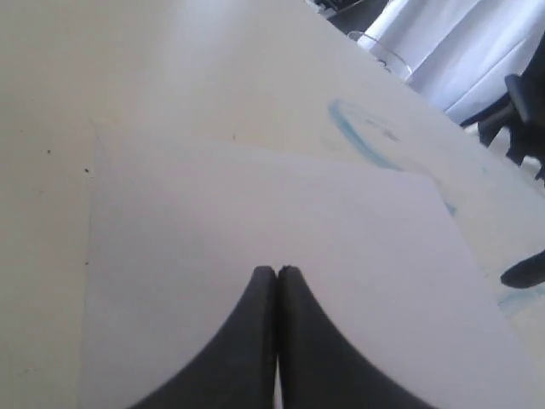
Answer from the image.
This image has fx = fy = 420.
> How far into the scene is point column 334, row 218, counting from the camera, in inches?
12.0 in or so.
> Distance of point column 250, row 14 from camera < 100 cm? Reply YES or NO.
YES.
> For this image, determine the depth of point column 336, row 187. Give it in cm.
Roughly 33.1 cm.
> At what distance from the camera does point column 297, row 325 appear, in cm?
Point column 297, row 325 sits about 8.5 cm away.
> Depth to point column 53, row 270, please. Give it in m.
Somewhere near 0.199 m.
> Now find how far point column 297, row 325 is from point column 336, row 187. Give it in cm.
About 25.2 cm.
